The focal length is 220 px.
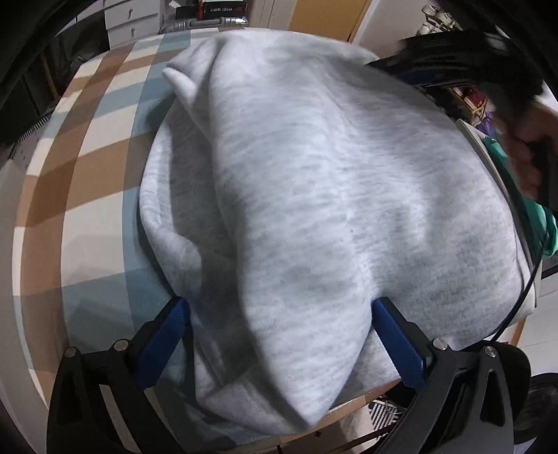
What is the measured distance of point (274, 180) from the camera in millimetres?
85

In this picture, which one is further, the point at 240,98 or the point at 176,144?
the point at 176,144

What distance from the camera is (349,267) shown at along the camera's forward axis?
0.295 ft

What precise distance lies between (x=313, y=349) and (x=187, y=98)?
160 mm

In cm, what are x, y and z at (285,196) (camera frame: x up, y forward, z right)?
(1.7, 8.4, 0.2)

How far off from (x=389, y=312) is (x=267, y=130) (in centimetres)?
10.2

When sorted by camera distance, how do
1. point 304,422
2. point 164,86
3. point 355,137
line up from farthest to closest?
point 164,86
point 355,137
point 304,422

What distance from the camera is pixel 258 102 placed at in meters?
0.089

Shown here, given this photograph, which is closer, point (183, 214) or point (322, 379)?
point (322, 379)

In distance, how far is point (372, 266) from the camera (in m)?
0.102

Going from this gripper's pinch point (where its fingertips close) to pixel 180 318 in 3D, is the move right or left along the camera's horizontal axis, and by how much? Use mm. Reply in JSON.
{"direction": "left", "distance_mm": 54}

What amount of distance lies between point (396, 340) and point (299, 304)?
0.048 m

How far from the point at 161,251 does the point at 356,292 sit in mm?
112

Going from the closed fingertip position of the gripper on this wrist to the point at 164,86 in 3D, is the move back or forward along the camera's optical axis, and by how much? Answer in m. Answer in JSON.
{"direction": "forward", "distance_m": 0.036}

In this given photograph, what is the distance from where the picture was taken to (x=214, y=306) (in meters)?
0.116

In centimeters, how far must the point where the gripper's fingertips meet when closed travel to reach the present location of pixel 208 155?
10.2

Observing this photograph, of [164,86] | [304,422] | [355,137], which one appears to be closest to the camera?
[304,422]

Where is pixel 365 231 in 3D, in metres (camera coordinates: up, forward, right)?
(0.004, 0.102, 0.044)

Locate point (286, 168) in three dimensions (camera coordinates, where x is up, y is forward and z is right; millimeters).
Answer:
(29, 85, 3)

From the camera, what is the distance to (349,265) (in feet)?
0.295

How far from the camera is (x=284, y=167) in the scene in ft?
0.279

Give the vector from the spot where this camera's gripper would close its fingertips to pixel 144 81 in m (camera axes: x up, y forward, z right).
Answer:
(0.220, 0.033, -0.158)

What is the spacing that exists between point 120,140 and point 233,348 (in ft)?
0.637

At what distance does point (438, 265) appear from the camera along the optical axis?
3.70 inches

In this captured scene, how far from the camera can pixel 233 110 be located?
8.8 centimetres

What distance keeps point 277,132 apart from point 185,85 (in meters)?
0.089
